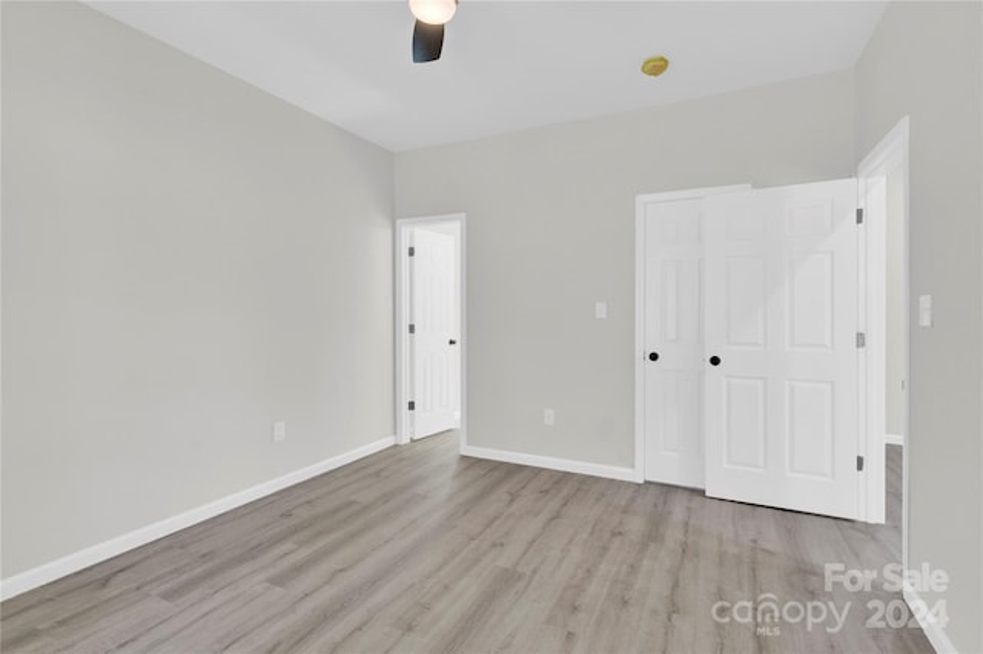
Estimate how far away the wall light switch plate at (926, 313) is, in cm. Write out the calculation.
Endpoints: (925, 294), (925, 327)
True size ~ 12.9 cm
Size in pixels = 327 - 294 = 33 px
Focal length ~ 480 px
Depth = focal length * true size / size in pixels = 480 * 12.9 / 33 = 187.6 cm
